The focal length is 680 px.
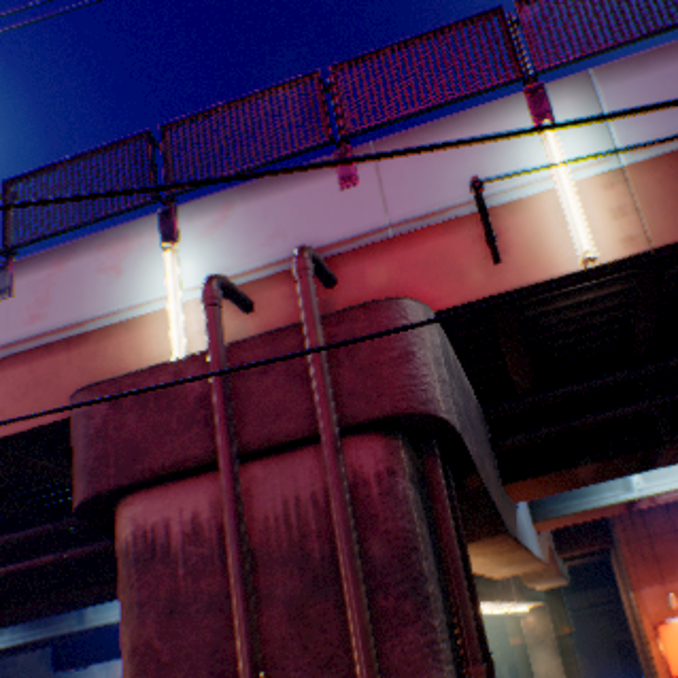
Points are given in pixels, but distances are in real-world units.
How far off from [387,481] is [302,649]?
1.73m

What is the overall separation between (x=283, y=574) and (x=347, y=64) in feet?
21.5

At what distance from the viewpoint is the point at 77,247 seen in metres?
10.0

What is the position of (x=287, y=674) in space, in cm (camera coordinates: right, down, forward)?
(-45, 312, 618)

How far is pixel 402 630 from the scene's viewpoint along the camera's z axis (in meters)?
5.98

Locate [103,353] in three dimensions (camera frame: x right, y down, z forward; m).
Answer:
(-2.95, 0.24, 9.25)

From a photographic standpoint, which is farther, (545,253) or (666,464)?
(666,464)

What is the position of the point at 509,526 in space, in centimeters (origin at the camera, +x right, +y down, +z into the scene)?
(247, 271, 939)

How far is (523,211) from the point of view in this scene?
789 cm

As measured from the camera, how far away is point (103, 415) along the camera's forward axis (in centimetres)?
785

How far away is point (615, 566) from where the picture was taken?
27.3 m

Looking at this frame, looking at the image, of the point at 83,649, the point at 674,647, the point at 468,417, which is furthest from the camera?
the point at 83,649

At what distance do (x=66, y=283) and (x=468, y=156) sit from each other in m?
5.61

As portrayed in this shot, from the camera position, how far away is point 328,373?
693 centimetres

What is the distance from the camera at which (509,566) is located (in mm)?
14520

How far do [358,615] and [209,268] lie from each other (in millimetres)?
4962

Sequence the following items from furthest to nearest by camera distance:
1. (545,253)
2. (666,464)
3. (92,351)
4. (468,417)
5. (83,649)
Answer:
(83,649), (666,464), (92,351), (468,417), (545,253)

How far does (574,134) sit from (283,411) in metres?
4.70

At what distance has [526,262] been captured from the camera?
7.65 metres

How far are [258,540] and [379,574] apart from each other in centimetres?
130

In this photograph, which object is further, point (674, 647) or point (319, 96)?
point (674, 647)

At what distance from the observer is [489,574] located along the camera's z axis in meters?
15.8

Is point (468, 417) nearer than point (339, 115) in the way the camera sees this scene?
Yes
